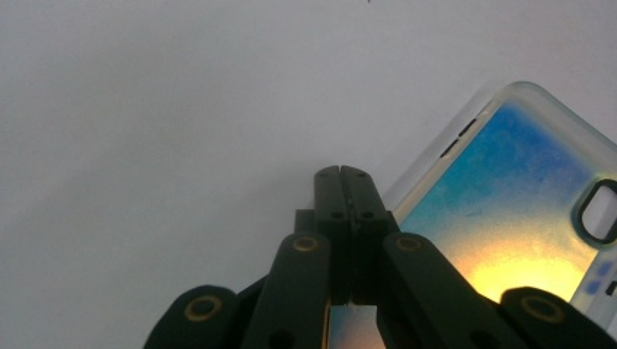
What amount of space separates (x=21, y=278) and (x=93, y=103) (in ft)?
0.19

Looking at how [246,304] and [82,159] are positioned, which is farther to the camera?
[82,159]

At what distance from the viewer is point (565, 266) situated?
0.392 feet

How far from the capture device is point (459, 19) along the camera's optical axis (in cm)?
14.8

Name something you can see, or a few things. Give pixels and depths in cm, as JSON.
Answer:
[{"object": "case", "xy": [510, 211], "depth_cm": 12.3}]

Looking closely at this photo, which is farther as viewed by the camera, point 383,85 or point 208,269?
point 383,85

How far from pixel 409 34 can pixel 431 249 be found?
0.358 feet

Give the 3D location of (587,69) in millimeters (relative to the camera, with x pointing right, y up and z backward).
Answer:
(134, 51, -151)

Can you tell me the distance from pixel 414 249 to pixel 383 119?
0.07m

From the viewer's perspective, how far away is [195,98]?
4.61 inches

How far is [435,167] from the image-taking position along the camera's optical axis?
0.12 m

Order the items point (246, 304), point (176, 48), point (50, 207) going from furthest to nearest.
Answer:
point (176, 48), point (50, 207), point (246, 304)

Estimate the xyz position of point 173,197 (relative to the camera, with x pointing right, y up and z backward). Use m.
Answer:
(-0.045, -0.007, -0.106)

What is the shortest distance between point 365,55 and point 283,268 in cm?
10.4

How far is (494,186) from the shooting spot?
0.409 ft

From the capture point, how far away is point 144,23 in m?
0.12

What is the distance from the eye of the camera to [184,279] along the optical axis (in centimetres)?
9.9

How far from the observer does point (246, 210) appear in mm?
108
